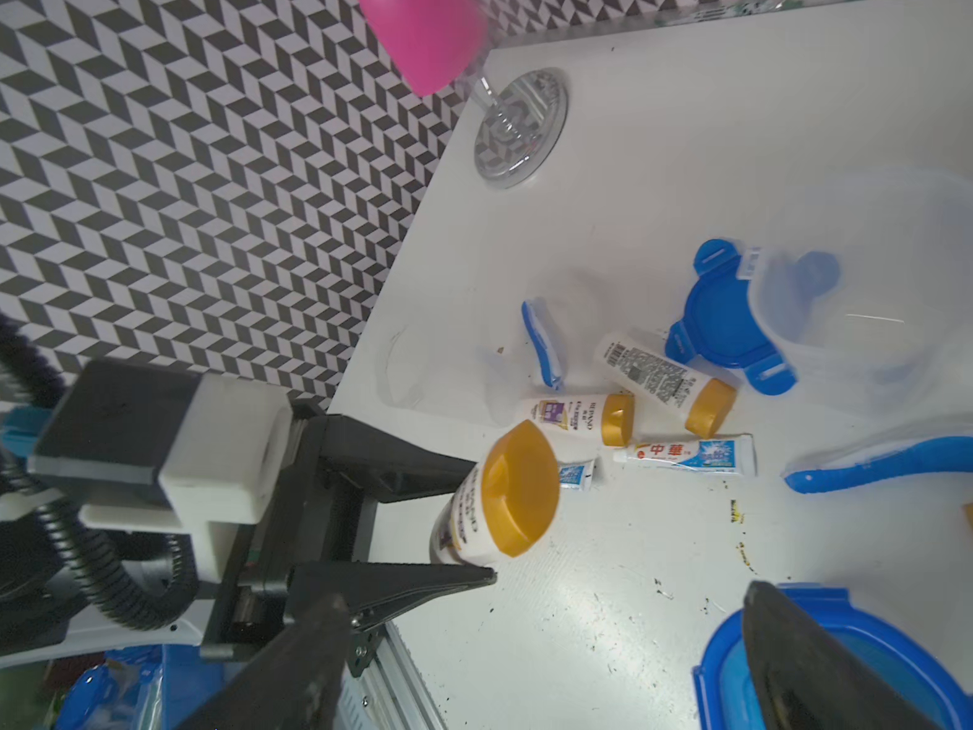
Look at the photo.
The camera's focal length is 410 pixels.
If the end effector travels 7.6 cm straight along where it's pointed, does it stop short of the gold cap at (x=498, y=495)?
No.
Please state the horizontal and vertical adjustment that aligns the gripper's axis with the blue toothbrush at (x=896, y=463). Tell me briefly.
Move the gripper 21.8 cm right and 6.3 cm down.
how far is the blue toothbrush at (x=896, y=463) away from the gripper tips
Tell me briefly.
26.4 cm from the fingertips.
